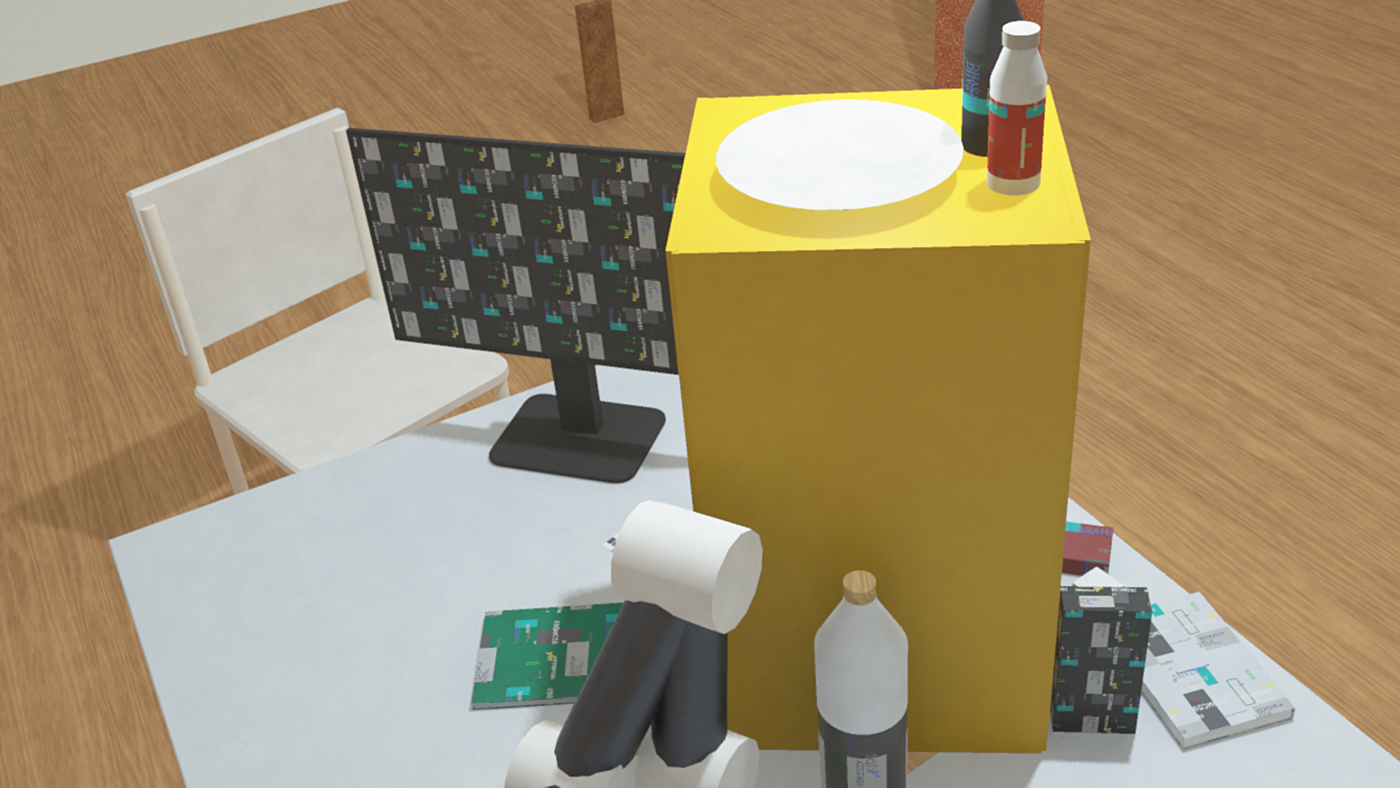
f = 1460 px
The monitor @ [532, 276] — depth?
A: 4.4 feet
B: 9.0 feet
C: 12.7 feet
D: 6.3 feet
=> D
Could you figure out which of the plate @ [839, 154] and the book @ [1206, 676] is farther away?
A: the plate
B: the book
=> B
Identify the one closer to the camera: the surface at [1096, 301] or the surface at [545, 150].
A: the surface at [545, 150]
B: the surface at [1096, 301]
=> A
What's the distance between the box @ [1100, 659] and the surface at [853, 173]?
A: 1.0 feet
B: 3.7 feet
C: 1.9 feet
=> C
